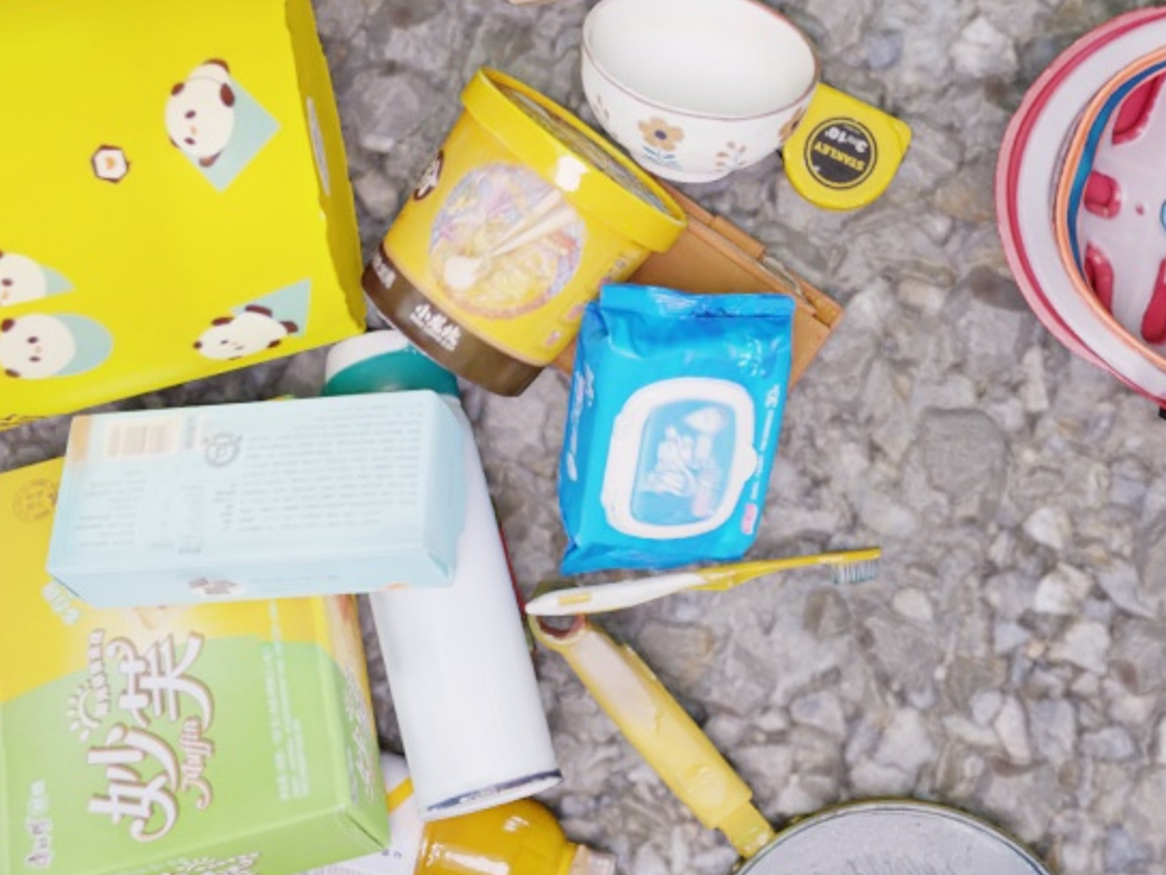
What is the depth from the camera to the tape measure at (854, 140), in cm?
96.0
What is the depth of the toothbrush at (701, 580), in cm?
91.2
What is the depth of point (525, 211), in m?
0.845
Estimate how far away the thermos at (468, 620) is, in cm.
90.8
